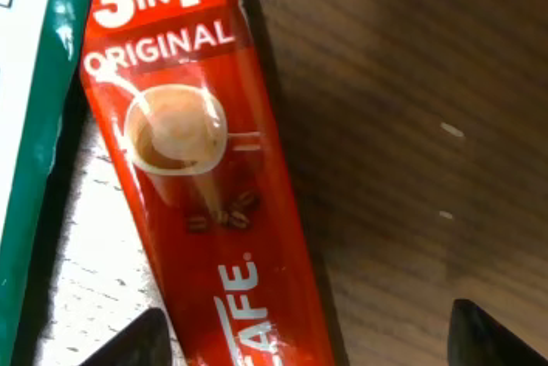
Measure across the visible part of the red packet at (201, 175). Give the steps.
Actual size ≈ 2.7 cm
Endpoints: (125, 193), (282, 156)
Size in the image = sqrt((282 - 125)^2 + (193 - 156)^2) = 161 px
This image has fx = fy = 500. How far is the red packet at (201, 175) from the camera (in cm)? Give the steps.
Distance = focal length * actual size / size in the image = 500 * 2.7 / 161 = 8.4 cm
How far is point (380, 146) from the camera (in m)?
0.099
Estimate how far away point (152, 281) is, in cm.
10.1
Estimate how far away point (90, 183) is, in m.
0.094
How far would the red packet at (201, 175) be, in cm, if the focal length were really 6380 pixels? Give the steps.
Distance = focal length * actual size / size in the image = 6380 * 2.7 / 161 = 107.0 cm
